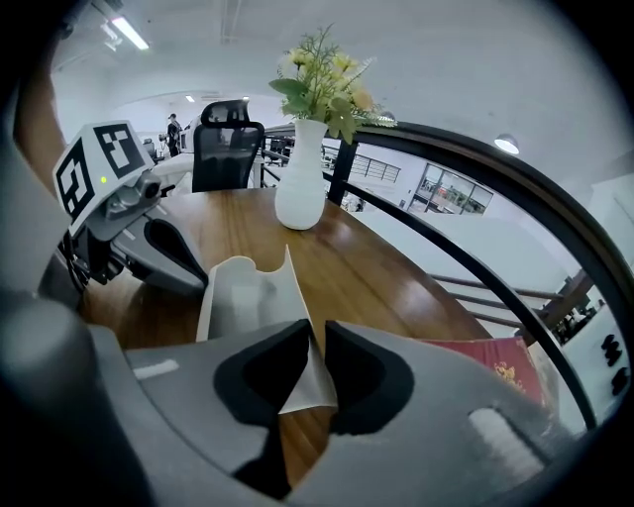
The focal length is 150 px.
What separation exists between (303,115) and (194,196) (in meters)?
0.40

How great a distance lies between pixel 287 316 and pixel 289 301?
0.85 inches

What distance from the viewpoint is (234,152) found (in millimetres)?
751

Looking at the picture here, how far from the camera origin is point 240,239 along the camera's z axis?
0.828ft

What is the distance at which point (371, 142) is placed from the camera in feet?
1.27

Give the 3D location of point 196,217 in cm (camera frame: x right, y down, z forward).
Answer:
(-26.8, -7.0, 28.3)

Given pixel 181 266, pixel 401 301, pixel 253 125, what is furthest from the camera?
pixel 253 125

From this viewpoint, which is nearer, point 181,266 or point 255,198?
point 181,266

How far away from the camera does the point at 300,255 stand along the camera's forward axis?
24.8 centimetres

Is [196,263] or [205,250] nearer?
[196,263]

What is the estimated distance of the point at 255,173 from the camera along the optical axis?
3.360 ft

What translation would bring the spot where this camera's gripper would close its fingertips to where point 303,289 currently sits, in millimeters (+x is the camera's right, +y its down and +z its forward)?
(-9, 2, 88)

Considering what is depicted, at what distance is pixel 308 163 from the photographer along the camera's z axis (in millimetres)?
239

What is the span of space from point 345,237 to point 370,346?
26.7 cm

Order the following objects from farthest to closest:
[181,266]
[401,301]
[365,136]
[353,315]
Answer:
[365,136]
[401,301]
[353,315]
[181,266]

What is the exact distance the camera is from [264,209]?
362 mm

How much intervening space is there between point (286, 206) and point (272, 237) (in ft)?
0.21

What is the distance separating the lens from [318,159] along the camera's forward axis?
0.796ft

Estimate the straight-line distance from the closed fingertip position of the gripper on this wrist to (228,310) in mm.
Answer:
97

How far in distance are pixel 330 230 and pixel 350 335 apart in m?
0.27

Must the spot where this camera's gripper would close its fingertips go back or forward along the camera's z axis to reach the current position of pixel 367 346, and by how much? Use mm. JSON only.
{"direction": "back", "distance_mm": 37}

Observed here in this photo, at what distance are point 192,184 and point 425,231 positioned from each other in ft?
4.09

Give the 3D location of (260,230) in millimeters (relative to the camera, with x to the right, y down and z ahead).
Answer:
(-109, -36, 285)

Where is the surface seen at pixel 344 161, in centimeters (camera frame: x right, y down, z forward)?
(10.8, -32.3, 50.9)

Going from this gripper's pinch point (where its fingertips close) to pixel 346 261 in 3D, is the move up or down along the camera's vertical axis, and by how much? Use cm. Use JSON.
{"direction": "up", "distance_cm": 3.0}

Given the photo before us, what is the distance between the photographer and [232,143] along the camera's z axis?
2.385ft

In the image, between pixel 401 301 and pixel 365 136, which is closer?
pixel 401 301
